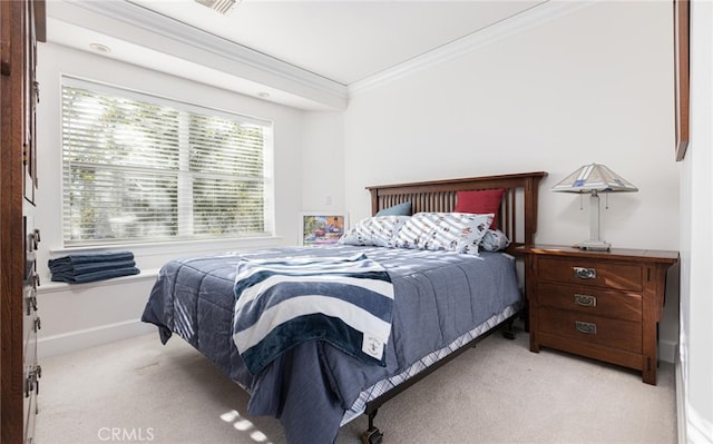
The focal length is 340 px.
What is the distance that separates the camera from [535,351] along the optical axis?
7.78 ft

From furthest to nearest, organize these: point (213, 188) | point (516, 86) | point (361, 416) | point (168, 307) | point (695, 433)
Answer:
point (213, 188)
point (516, 86)
point (168, 307)
point (361, 416)
point (695, 433)

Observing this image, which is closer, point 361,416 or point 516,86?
point 361,416

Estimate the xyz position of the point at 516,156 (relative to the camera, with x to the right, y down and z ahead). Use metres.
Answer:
(1.36, -0.56, 2.90)

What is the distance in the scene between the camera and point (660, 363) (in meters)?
2.21

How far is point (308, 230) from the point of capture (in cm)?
434

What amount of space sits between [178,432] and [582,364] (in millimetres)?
2347

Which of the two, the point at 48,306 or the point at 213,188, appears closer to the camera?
the point at 48,306

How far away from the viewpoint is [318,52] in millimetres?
3357

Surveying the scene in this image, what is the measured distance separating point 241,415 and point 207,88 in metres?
3.15

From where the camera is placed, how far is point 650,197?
2287 millimetres

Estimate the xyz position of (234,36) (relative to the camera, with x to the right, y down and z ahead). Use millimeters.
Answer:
(-1086, -1656, 3037)

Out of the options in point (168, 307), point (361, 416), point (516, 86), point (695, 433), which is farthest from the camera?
point (516, 86)

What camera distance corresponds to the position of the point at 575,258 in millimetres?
2184

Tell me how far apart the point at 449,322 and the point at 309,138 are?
129 inches

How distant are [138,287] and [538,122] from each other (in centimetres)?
360

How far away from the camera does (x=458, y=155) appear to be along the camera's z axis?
328 centimetres

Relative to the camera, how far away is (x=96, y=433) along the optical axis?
157 centimetres

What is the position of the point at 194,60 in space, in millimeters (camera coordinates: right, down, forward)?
(-1414, -1409, 2977)

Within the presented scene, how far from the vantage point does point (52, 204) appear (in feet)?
8.79

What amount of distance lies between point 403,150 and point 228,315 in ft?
8.85

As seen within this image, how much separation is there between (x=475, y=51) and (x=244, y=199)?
112 inches

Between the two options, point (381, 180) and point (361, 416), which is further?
point (381, 180)
